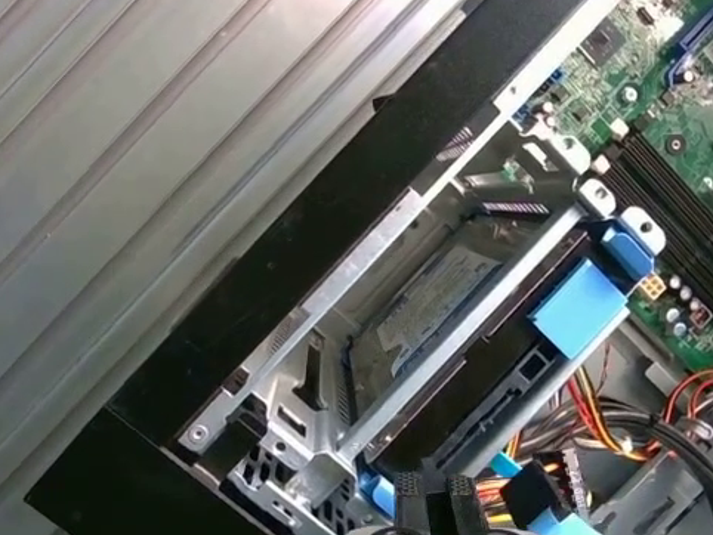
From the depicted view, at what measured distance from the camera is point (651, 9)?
0.300m

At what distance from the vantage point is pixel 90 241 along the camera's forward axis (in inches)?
12.78

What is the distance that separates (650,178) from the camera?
30.6 centimetres

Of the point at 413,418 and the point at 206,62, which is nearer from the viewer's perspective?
the point at 413,418

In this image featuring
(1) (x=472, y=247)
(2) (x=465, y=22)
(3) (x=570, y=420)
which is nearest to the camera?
(2) (x=465, y=22)

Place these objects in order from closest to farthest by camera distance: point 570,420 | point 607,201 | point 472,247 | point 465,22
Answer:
point 465,22
point 607,201
point 472,247
point 570,420

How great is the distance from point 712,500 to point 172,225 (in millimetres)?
307

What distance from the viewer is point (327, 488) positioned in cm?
18.5

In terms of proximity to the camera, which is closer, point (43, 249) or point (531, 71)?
point (531, 71)

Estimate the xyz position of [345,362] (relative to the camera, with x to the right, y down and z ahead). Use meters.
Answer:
(-0.005, 0.049, 0.304)

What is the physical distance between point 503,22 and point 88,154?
0.813 feet

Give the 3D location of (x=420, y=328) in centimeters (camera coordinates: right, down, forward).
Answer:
(2.6, 2.5, 23.6)

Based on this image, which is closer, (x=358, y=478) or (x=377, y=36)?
(x=358, y=478)

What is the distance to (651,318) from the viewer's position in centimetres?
32.3

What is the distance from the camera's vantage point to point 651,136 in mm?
310

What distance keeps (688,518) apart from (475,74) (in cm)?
32.5

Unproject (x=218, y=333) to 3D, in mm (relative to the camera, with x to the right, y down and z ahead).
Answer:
(-36, 17, 155)

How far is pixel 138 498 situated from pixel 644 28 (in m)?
0.320

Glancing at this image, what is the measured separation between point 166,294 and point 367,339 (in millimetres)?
116

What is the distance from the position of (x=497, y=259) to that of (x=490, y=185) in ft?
0.164

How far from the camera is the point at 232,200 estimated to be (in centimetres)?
32.5

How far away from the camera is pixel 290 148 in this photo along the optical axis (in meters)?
0.323

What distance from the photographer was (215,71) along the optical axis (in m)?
0.317
